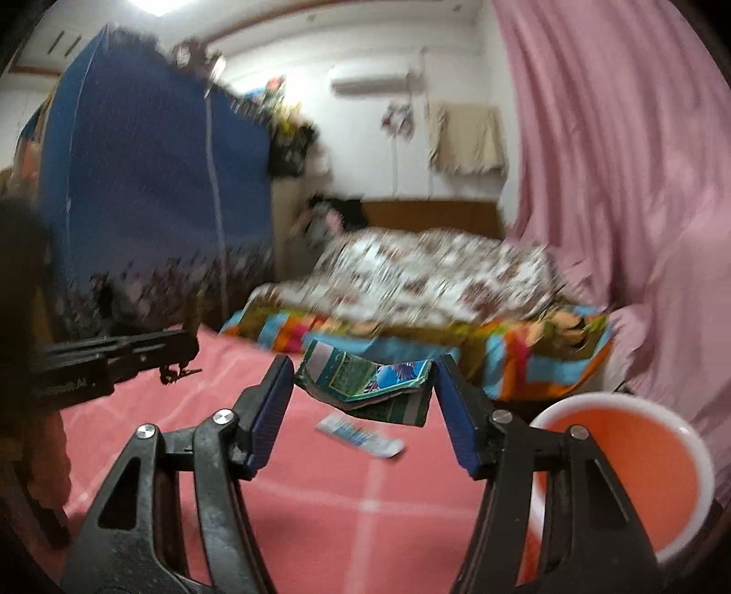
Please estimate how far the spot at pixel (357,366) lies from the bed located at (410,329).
56.4 cm
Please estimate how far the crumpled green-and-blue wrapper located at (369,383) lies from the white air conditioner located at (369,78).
301.7 cm
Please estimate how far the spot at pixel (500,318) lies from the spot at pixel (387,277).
50.2 cm
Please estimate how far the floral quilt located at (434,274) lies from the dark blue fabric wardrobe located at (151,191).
117.0 cm
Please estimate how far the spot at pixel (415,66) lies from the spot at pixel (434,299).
280.7 cm
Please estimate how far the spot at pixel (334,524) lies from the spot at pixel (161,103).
145.1 cm
